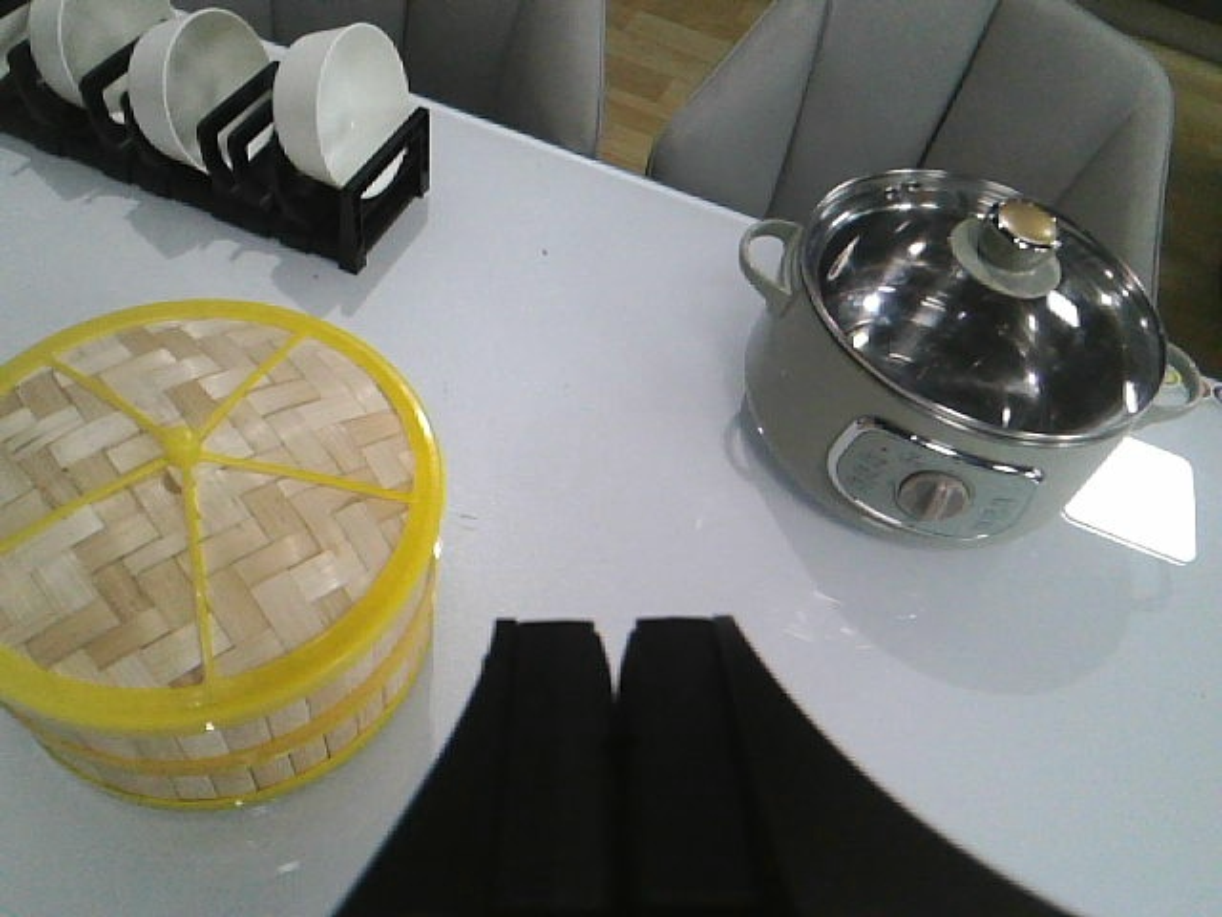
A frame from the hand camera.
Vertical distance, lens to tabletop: 522 mm
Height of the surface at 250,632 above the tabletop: 142 mm
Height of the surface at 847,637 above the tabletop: 0 mm
